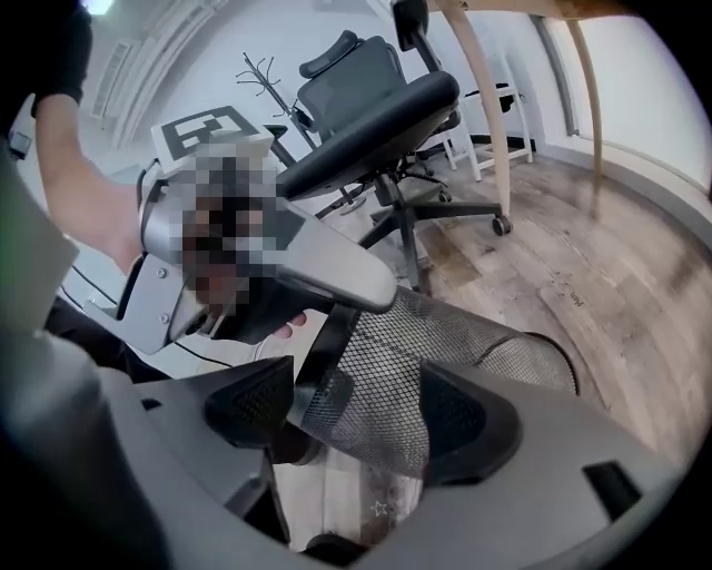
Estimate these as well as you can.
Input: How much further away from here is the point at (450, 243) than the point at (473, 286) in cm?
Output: 15.8 centimetres
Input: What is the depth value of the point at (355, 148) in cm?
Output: 25.6 centimetres
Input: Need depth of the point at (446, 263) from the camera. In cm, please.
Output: 52.0 centimetres
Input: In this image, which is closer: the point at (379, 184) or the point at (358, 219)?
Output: the point at (379, 184)
